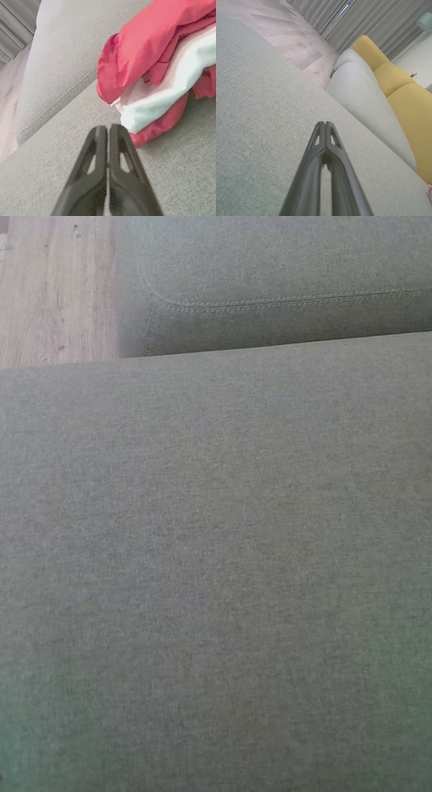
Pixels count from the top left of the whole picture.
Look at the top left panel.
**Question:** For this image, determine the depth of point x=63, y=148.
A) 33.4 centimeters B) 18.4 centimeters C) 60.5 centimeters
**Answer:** A

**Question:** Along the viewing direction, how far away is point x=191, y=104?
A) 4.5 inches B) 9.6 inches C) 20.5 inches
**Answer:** B

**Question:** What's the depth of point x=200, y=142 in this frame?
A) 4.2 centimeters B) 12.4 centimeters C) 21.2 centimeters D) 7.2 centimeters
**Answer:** C

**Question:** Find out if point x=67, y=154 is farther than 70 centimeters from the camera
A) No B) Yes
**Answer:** A

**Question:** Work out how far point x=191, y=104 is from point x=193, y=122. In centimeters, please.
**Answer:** 2.0 centimeters

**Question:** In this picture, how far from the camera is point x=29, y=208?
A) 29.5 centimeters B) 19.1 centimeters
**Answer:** A

